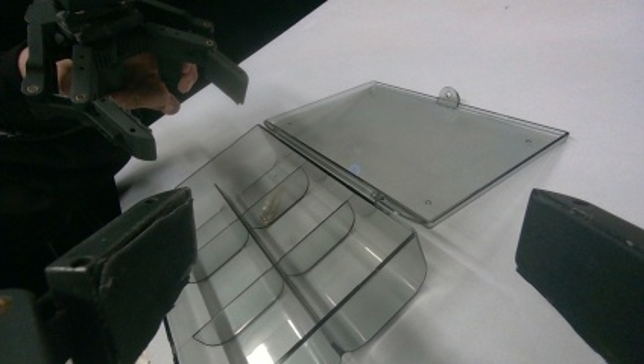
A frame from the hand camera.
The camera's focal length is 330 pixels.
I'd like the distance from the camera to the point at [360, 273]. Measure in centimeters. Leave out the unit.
19.6

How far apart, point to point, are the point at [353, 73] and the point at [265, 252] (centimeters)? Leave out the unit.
23.9

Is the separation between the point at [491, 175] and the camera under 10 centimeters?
Nope

